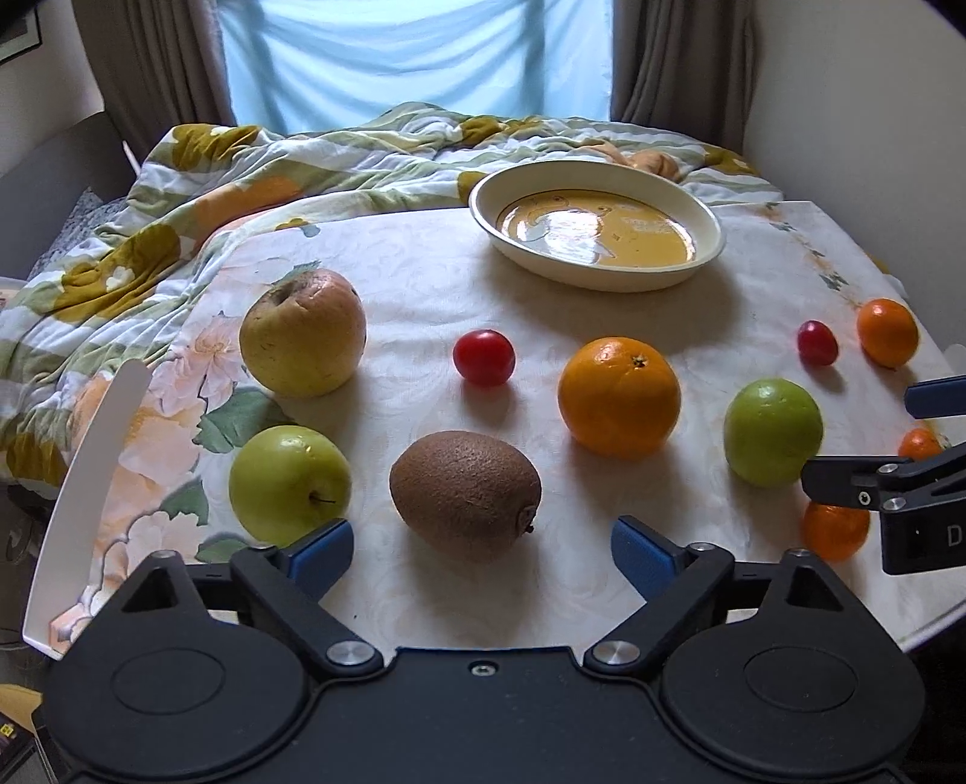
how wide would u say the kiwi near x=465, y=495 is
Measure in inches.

Best guess: 2.2in.

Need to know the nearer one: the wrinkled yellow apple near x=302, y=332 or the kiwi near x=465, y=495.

The closer one is the kiwi.

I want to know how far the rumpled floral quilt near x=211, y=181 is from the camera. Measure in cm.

77.1cm.

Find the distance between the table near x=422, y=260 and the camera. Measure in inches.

Close to 12.5in.

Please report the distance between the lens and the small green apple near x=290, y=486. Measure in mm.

That's 162mm.

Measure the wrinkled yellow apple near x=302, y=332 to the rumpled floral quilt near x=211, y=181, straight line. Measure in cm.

They're about 92.5cm apart.

